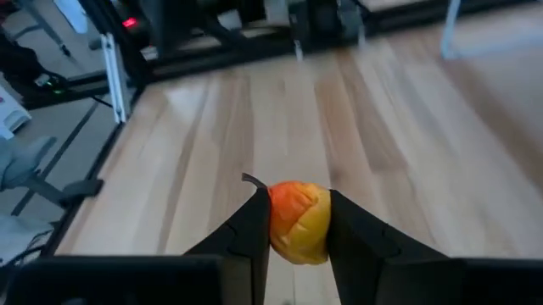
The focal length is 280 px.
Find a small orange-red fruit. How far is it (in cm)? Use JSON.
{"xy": [298, 221], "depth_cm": 8.7}
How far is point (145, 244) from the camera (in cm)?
29.1
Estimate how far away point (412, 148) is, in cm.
29.8
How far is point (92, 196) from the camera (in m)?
0.358
